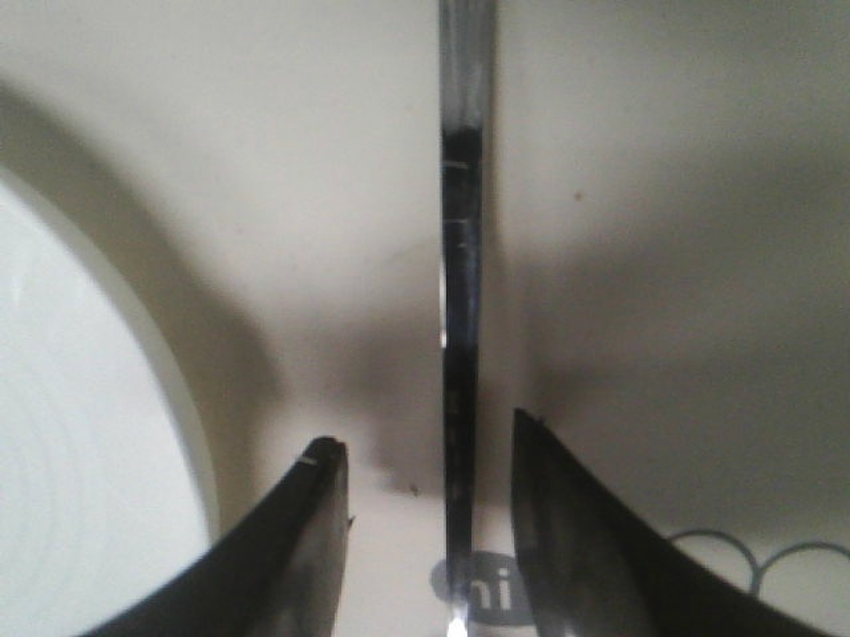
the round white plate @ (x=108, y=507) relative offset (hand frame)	left by 2.9 in; down by 1.0 in; forward by 1.0 in
